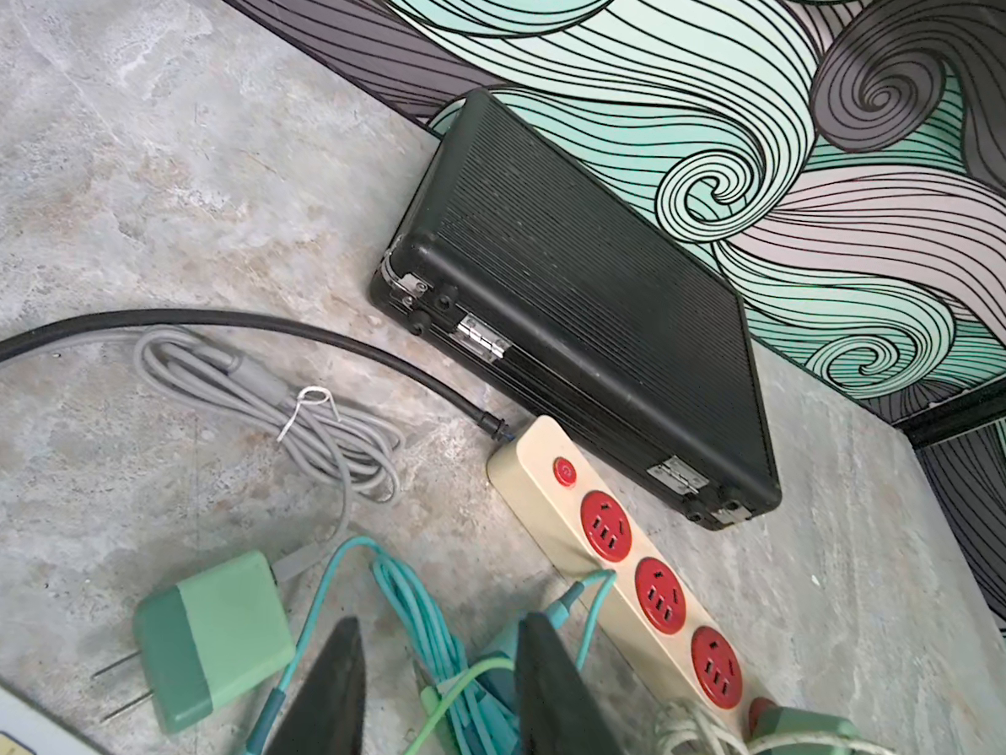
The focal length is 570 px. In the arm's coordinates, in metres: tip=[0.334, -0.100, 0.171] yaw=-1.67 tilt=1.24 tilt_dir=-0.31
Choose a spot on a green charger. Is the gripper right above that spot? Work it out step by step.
Green charger: at (212, 623)
Where the gripper would land: (206, 737)
Error right in the image ~ -0.012 m
Error up in the image ~ 0.027 m
Image right, in the arm's axes = (cos(yaw), sin(yaw)) = (cos(-1.67), sin(-1.67)) = (-0.099, -0.995)
Image up, in the arm's axes = (-sin(yaw), cos(yaw)) = (0.995, -0.099)
Move = error right * image right + error up * image up = -0.012 * (-0.099, -0.995) + 0.027 * (0.995, -0.099) = (0.028, 0.009) m
Goal = tip + move = (0.334, -0.100) + (0.028, 0.009) = (0.362, -0.091) m
Length of the move = sqrt(0.028**2 + 0.009**2) = 0.029 m
Lined up (within 0.02 m)? 0.029 >= 0.02, so no
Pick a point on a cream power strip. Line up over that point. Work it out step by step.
Cream power strip: at (663, 630)
Where the gripper would land: (206, 737)
Error right in the image ~ 0.218 m
Error up in the image ~ 0.051 m
Image right, in the arm's axes = (cos(yaw), sin(yaw)) = (cos(-1.67), sin(-1.67)) = (-0.099, -0.995)
Image up, in the arm's axes = (-sin(yaw), cos(yaw)) = (0.995, -0.099)
Move = error right * image right + error up * image up = 0.218 * (-0.099, -0.995) + 0.051 * (0.995, -0.099) = (0.029, -0.222) m
Goal = tip + move = (0.334, -0.100) + (0.029, -0.222) = (0.363, -0.322) m
Length of the move = sqrt(0.029**2 + (-0.222)**2) = 0.224 m
Lined up before moving (within 0.02 m)? 0.224 >= 0.02, so no
